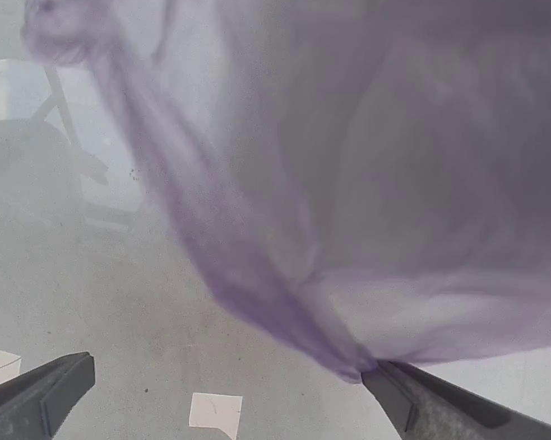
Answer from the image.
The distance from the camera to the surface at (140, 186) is 0.249 metres.
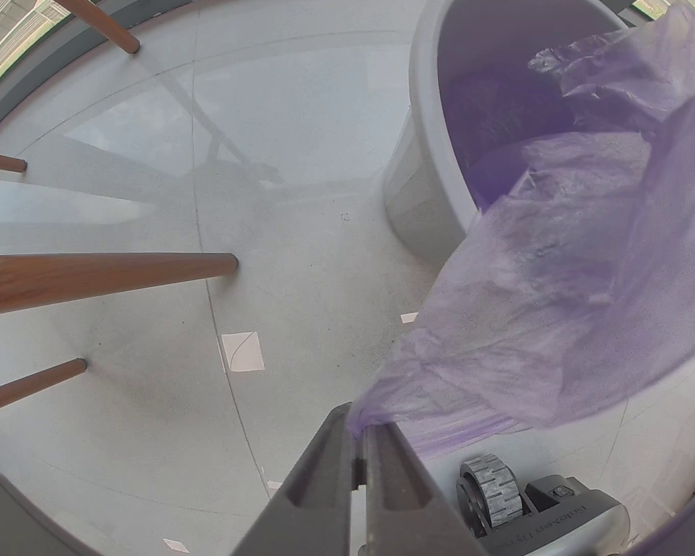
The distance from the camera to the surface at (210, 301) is 0.333 metres.
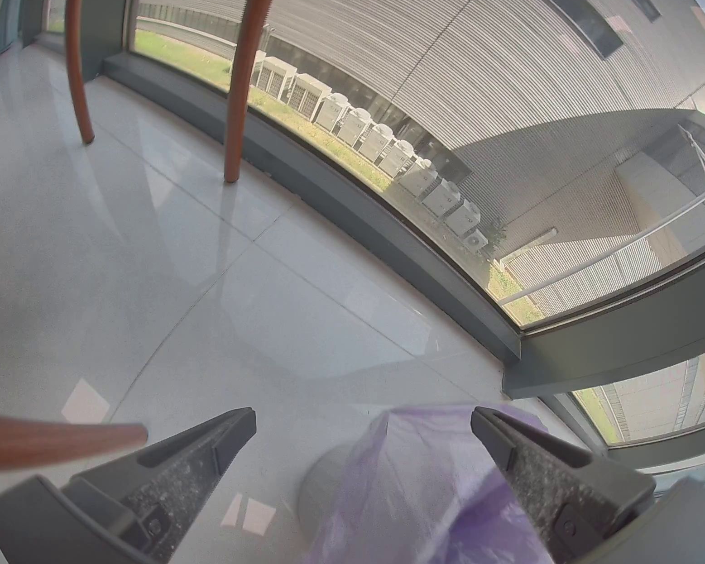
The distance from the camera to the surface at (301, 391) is 0.299 metres.
